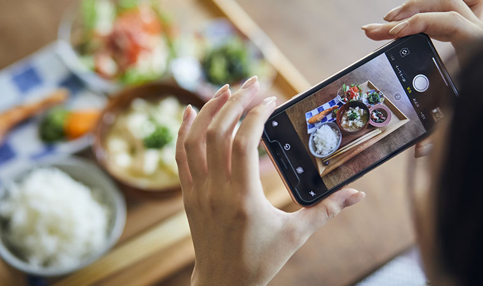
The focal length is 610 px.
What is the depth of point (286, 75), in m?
0.683
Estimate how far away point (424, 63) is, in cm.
46.1
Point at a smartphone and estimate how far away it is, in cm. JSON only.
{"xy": [357, 117], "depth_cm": 45.8}
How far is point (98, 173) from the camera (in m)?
0.595
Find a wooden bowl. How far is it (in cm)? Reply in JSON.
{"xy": [121, 107], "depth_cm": 62.4}
